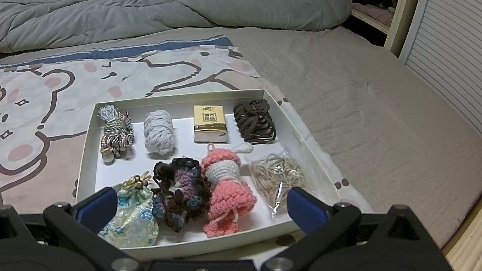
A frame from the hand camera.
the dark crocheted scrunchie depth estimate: 279 mm.
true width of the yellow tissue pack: 53 mm.
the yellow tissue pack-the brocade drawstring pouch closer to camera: The brocade drawstring pouch.
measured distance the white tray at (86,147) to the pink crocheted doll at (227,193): 213 mm.
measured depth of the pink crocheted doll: 293 mm.
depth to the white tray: 359 mm.
